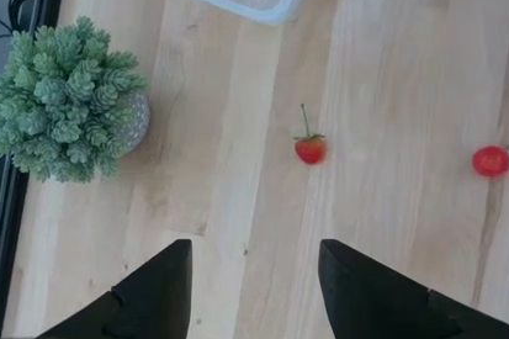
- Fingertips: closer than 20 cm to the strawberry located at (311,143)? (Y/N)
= N
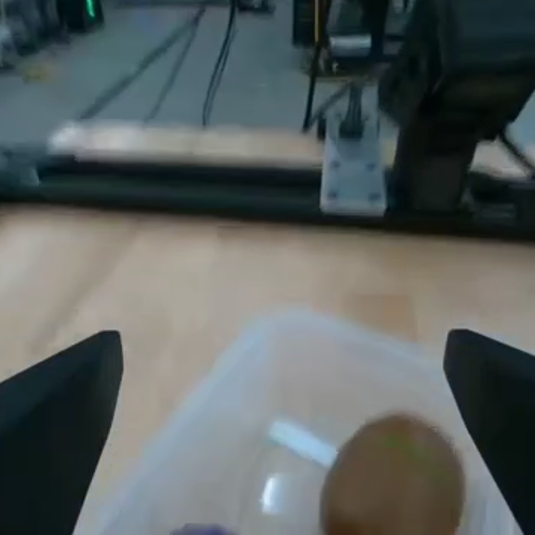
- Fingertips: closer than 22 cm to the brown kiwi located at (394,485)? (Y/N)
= Y
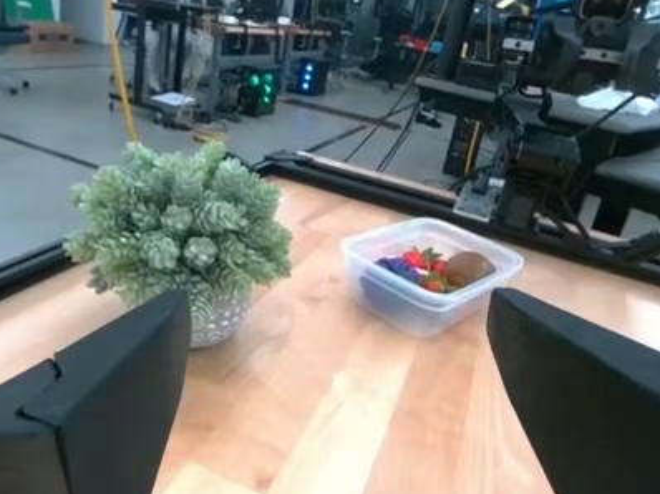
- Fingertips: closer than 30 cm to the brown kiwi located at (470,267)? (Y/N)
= N
